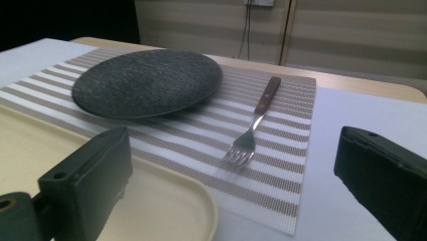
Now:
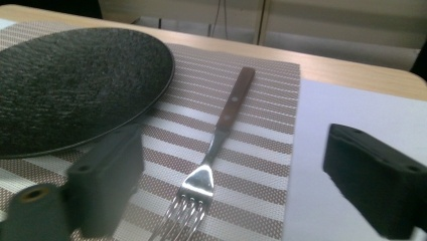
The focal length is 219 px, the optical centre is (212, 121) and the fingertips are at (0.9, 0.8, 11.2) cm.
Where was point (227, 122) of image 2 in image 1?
[263, 108]
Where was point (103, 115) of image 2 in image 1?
[173, 102]
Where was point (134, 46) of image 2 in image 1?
[189, 62]
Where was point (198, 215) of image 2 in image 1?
[247, 157]
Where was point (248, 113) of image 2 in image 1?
[276, 106]
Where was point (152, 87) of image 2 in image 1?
[207, 86]
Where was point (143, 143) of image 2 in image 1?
[202, 120]
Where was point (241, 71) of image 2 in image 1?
[270, 79]
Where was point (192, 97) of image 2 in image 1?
[234, 95]
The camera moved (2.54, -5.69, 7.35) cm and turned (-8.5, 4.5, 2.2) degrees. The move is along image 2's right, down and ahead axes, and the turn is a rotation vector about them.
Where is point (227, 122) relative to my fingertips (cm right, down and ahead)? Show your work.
Match in image 1: (263, 108)
Lens distortion: small
Corrected for the turn = (263, 108) rotated by (8.5, -4.5, -2.2) degrees = (245, 74)
Disparity in y = 74 − 122 = -48 px
Pixels from centre = 74 − 121 = -47 px
Depth = (focal length × move down − pixels from centre × move ahead) / disparity = (219 × (-5.69) − (-47) × 7.35) / (-48) = (-1246.11 − (-345.45)) / (-48) = -900.66 / (-48) = 18.8 cm
Right of the camera = (x − centre x) × depth / focal length = (227 − 212) × 18.8 / 219 = 1.3 cm
Down from the camera = (y − centre y) × depth / focal length = (122 − 121) × 18.8 / 219 = 0.1 cm
Offset = (right, down, depth) − fingertips = (1.3, 0.1, 18.8) − (0.9, 0.8, 11.2) = (0.4, -0.7, 7.6) cm
If I closed now, would that point be between the fingertips? no
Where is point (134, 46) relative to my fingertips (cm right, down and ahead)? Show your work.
Match in image 1: (189, 62)
Lens distortion: small
Corrected for the turn = (189, 62) rotated by (8.5, -4.5, -2.2) degrees = (167, 26)
Disparity in x = 167 − 134 = 33 px
Pixels from centre = 167 − 212 = -45 px
Depth = (focal length × move right − pixels from centre × move ahead) / disparity = (219 × 2.54 − (-45) × 7.35) / 33 = (556.26 − (-330.75)) / 33 = 887.01 / 33 = 26.9 cm
Right of the camera = (x − centre x) × depth / focal length = (134 − 212) × 26.9 / 219 = -9.6 cm
Down from the camera = (y − centre y) × depth / focal length = (46 − 121) × 26.9 / 219 = -9.2 cm
Offset = (right, down, depth) − fingertips = (-9.6, -9.2, 26.9) − (0.9, 0.8, 11.2) = (-10.5, -10.0, 15.7) cm
If I closed now, would that point be between the fingertips? no
